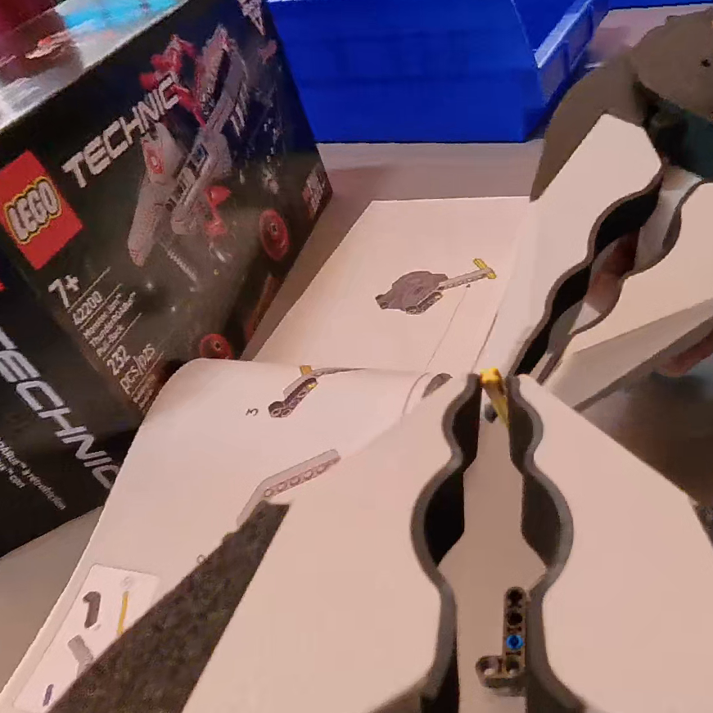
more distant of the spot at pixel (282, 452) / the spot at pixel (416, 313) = The spot at pixel (416, 313).
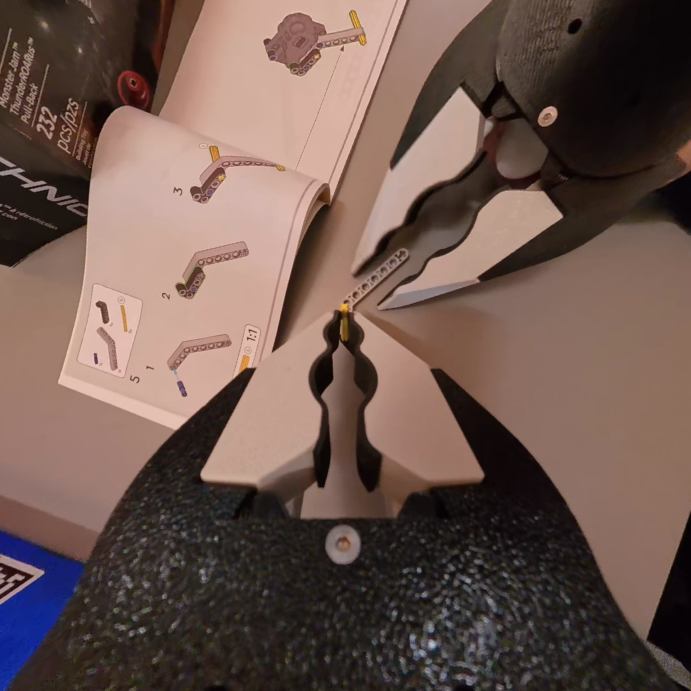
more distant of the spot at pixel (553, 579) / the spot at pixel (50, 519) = The spot at pixel (50, 519).
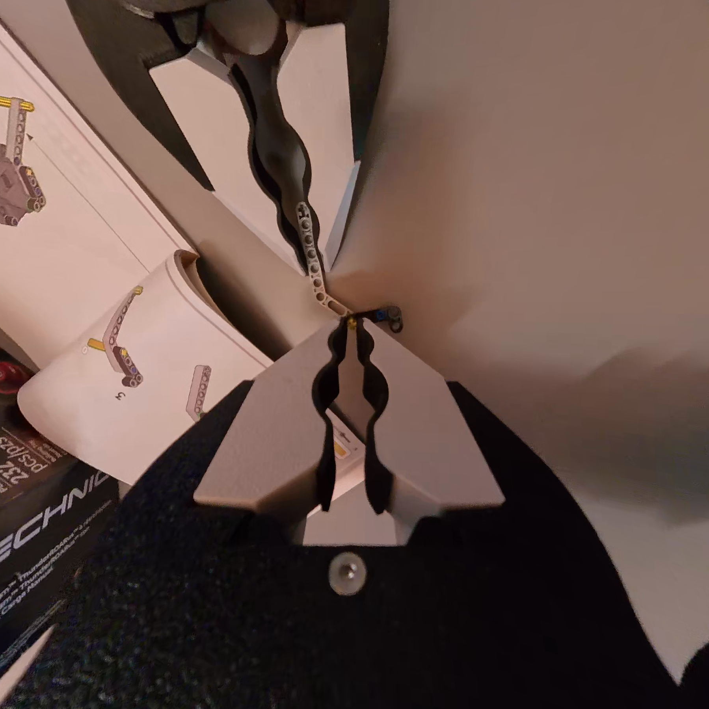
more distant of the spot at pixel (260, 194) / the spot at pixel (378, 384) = The spot at pixel (260, 194).
